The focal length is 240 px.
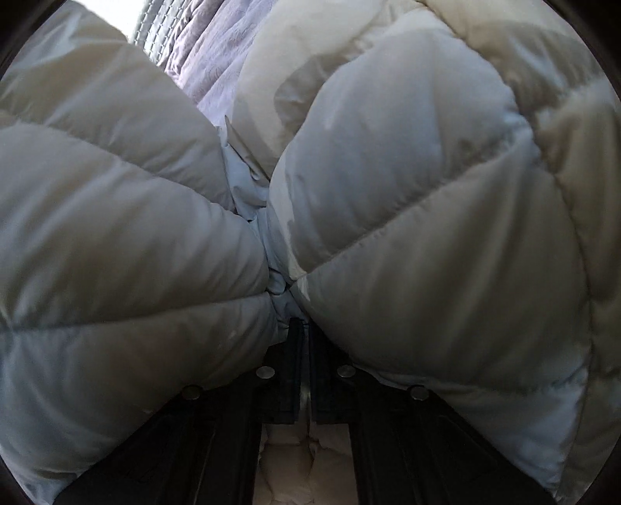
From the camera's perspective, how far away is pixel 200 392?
63 mm

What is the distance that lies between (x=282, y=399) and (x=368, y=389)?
0.027 metres

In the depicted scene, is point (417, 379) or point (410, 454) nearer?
point (410, 454)

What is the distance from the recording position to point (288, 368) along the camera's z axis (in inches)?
2.98

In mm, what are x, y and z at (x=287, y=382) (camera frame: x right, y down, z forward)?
(-6, 38, 70)

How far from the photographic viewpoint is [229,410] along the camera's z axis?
0.186 feet

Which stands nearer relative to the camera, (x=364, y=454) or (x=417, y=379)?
(x=364, y=454)

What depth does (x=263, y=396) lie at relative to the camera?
6.7cm

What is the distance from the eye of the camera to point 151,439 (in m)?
0.044

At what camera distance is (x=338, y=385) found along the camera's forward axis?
7.1 cm

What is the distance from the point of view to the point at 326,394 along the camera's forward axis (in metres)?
0.067

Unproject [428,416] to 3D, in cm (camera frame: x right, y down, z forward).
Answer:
(3.5, 4.4, 5.2)

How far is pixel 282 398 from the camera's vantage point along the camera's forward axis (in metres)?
0.065

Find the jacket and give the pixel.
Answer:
(408, 194)

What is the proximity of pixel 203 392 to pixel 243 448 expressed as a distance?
0.026m
